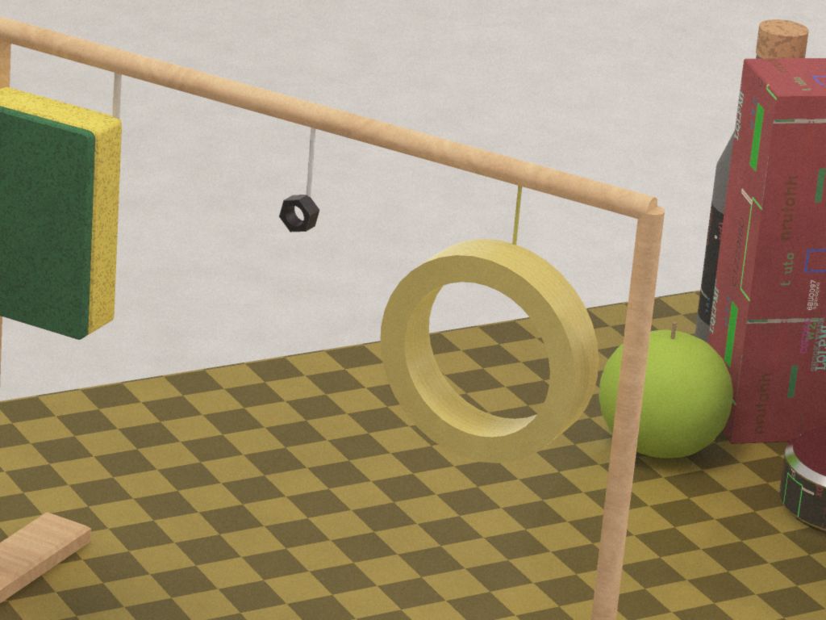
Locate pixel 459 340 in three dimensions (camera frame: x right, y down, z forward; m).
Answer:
(0.029, 0.019, 2.124)

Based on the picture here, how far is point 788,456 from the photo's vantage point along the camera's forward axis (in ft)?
6.357

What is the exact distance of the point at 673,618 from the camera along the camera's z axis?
1819mm

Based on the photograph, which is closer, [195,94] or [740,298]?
[195,94]

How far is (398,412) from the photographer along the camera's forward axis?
2023 mm

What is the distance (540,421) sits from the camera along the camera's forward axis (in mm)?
1543

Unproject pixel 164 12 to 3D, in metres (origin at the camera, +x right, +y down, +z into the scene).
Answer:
(-0.344, -0.411, 4.642)

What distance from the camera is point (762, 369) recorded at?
2002 millimetres

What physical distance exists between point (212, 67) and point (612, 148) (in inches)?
21.94

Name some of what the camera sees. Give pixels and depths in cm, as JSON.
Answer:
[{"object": "nut", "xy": [307, 211], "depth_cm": 158.7}]

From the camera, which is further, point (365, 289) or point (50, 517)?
point (365, 289)

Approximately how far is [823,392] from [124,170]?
218.6 cm

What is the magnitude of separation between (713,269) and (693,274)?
6.234ft

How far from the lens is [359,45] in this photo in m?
4.583

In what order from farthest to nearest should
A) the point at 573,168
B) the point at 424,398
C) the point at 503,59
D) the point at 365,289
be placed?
1. the point at 503,59
2. the point at 573,168
3. the point at 365,289
4. the point at 424,398

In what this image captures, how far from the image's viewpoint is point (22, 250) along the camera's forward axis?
1654 millimetres

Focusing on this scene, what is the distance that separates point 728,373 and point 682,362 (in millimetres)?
39

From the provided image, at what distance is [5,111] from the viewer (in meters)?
1.631
